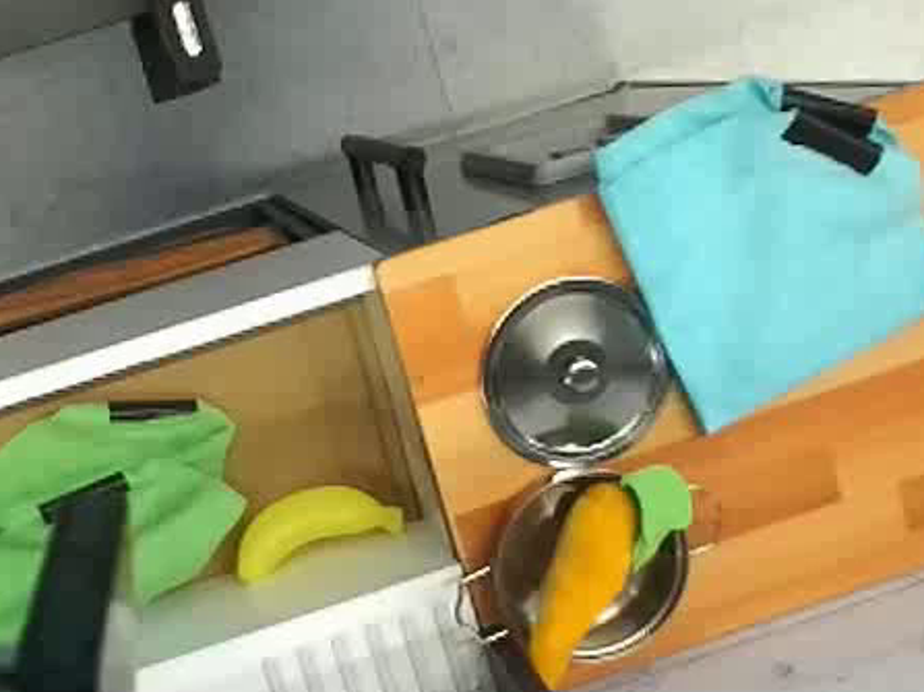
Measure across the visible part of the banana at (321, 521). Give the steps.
Real size ≈ 8.6 cm
Edge pixels: (236, 551), (381, 501)
Size in pixels = sqrt((381 - 236)^2 + (551 - 501)^2) = 153 px
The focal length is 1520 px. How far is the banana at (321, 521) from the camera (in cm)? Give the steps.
Distance = focal length * real size / size in pixels = 1520 * 8.6 / 153 = 85.4 cm
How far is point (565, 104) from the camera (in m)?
1.351
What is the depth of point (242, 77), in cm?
131.9
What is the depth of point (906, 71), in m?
1.382
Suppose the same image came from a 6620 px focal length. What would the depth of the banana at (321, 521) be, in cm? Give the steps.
Distance = focal length * real size / size in pixels = 6620 * 8.6 / 153 = 372.1 cm
